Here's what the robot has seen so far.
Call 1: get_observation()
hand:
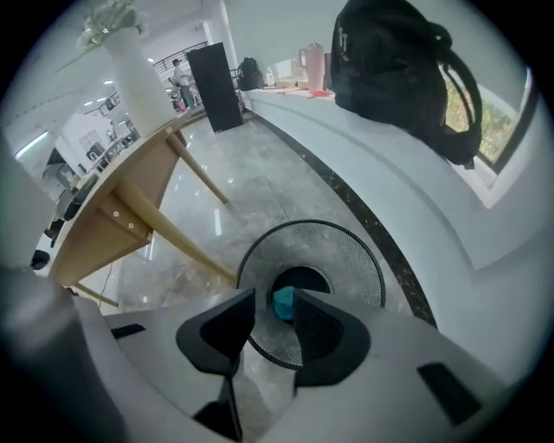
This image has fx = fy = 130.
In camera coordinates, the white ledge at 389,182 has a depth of 0.290 meters.
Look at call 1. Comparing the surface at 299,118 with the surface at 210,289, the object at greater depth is the surface at 299,118.
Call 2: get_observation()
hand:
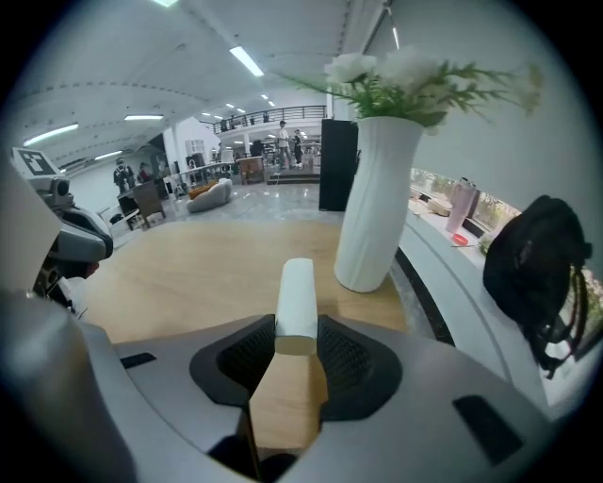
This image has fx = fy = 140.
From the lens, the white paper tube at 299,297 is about 0.121 meters away.
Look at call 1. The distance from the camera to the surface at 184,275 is 0.491 meters.
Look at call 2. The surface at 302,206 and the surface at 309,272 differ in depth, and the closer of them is the surface at 309,272.
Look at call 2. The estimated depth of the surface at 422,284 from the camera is 0.631 meters.
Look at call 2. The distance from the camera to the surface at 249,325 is 0.086 meters.
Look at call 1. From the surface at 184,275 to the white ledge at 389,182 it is 0.825 meters.
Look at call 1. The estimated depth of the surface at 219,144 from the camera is 1.175 meters.
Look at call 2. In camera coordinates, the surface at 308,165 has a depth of 4.209 meters.
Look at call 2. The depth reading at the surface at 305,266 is 0.144 meters.
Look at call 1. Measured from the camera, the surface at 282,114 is 0.731 meters away.
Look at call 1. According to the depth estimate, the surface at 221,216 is 0.639 meters from the camera.
